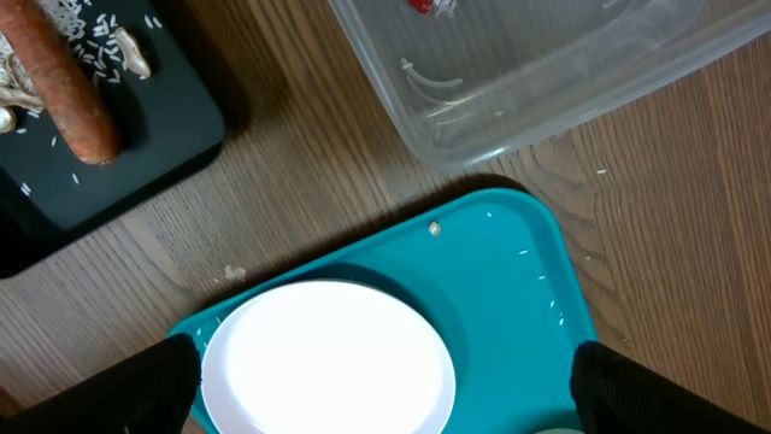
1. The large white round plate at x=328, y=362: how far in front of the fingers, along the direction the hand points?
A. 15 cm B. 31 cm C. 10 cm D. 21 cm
A. 15 cm
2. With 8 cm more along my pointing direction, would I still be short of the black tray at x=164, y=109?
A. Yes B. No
A. Yes
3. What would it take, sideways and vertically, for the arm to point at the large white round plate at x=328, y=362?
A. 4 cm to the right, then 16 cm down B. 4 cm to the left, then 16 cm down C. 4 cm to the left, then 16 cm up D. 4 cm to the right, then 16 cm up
B. 4 cm to the left, then 16 cm down
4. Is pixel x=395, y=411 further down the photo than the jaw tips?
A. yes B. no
A. yes
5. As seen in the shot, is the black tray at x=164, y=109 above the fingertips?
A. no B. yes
B. yes
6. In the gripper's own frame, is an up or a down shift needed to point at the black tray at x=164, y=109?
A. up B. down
A. up
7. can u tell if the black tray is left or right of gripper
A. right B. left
B. left
